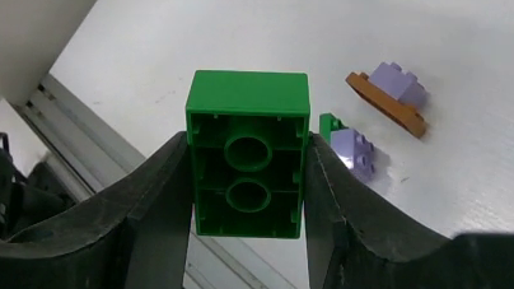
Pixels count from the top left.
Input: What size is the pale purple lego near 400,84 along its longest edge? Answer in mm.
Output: ~42 mm
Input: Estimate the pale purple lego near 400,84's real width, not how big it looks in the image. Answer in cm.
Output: ~2.3 cm
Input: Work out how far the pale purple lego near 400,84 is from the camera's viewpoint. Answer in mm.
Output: ~360 mm
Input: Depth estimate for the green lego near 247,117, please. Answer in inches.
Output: ~5.4 in
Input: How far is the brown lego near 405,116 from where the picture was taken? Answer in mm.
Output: ~347 mm
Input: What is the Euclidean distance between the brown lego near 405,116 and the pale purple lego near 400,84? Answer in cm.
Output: ~2.5 cm
